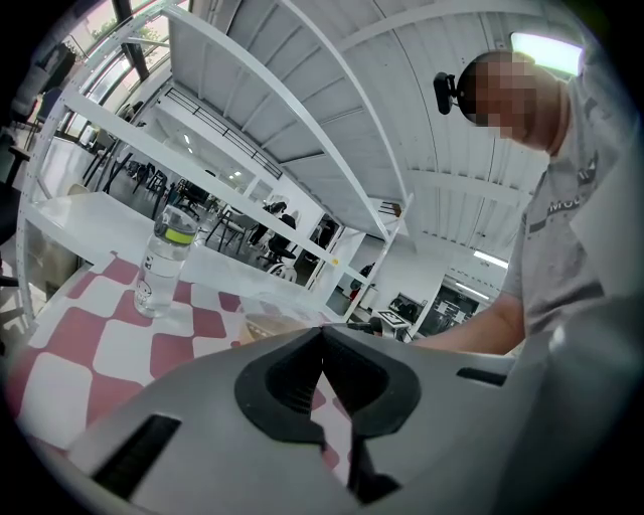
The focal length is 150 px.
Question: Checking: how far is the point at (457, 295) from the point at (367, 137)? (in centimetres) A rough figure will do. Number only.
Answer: 586

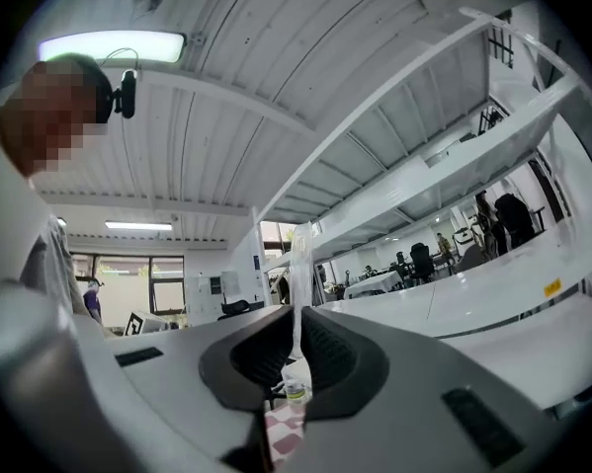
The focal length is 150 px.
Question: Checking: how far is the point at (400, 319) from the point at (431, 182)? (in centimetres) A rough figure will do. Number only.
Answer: 46

